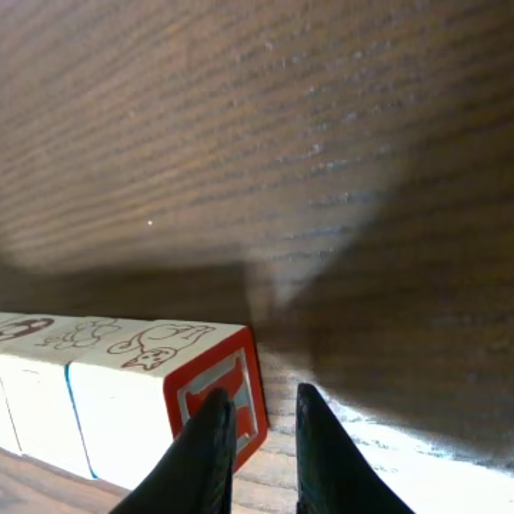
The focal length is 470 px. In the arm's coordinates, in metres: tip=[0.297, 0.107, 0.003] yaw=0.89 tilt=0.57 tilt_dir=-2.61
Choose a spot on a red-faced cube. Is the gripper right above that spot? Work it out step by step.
Red-faced cube: at (144, 380)
Going straight down, the gripper lands at: (289, 389)
Error right in the picture ~ -0.017 m
Error up in the picture ~ 0.011 m
Picture right, in the arm's axes = (cos(yaw), sin(yaw)) = (cos(0.89), sin(0.89)) = (0.629, 0.777)
Picture up, in the arm's axes = (-sin(yaw), cos(yaw)) = (-0.777, 0.629)
Move = error right * picture right + error up * picture up = -0.017 * (0.629, 0.777) + 0.011 * (-0.777, 0.629) = (-0.019, -0.006) m
New position = tip + move = (0.297, 0.107) + (-0.019, -0.006) = (0.278, 0.101) m
Distance to move = sqrt((-0.019)**2 + (-0.006)**2) = 0.01992 m
Lined up (within 0.02 m)? 0.01992 < 0.02, so yes
